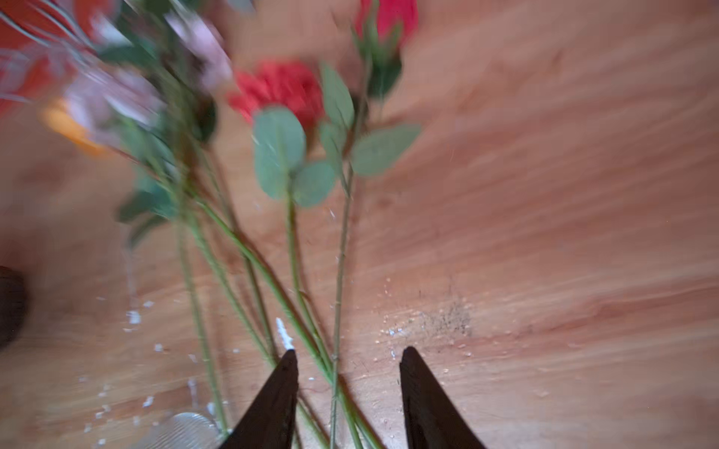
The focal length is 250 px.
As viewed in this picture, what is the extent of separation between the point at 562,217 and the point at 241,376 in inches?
11.09

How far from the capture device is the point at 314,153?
9.58 inches

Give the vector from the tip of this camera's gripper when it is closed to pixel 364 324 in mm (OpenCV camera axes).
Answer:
(12, 30, 106)

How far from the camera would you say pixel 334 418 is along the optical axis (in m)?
0.193

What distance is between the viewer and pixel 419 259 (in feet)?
0.653

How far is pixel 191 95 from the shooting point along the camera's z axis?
27.2 centimetres

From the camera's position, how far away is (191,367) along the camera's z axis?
0.235 m

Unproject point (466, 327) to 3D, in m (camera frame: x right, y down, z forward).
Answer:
(0.084, 0.075, 0.182)

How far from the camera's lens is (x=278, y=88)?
0.213m

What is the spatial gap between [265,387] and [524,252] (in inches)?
7.34

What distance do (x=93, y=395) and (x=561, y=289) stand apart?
1.428 ft

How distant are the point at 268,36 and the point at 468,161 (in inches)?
10.11

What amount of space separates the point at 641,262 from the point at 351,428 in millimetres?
224

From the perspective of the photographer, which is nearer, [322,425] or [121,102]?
[322,425]

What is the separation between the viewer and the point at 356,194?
224mm

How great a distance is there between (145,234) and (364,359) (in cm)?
27.0

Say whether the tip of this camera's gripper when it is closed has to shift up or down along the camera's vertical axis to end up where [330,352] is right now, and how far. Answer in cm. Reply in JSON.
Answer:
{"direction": "down", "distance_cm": 5.3}

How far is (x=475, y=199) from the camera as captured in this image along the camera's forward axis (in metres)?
0.197

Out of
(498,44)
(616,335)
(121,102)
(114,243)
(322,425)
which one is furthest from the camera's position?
(114,243)

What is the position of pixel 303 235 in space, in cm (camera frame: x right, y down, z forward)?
(-4.4, 1.6, 23.0)

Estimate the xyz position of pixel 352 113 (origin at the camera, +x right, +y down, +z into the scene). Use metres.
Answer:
(0.001, -0.085, 0.222)

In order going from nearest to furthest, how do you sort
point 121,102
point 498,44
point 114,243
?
point 498,44, point 121,102, point 114,243

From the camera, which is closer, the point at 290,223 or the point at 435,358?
the point at 435,358

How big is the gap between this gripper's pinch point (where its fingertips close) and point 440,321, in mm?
117

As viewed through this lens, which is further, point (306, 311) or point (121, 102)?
point (121, 102)

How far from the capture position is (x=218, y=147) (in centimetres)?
27.7

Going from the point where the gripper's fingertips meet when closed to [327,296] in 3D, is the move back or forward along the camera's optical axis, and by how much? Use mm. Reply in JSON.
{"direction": "forward", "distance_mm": 119}
